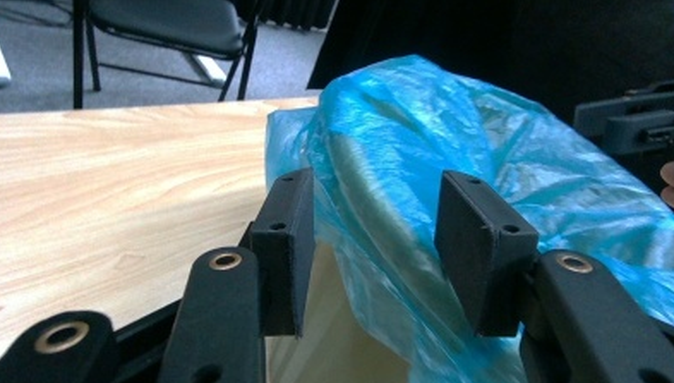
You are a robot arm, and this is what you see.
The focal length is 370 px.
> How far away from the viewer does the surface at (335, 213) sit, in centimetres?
The surface at (335, 213) appears at a camera distance of 13.3 cm.
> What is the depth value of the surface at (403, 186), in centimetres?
The estimated depth of the surface at (403, 186) from the camera is 12.6 cm.
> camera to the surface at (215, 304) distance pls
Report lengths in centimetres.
The estimated depth of the surface at (215, 304) from the camera is 5.9 cm.
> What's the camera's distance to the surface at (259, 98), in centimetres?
The distance between the lens and the surface at (259, 98) is 172.6 cm.
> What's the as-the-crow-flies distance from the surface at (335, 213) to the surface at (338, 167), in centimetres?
The surface at (335, 213) and the surface at (338, 167) are 1.7 cm apart.
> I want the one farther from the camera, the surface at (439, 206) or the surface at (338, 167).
Between the surface at (439, 206) and the surface at (338, 167), the object deeper in the scene is the surface at (338, 167).
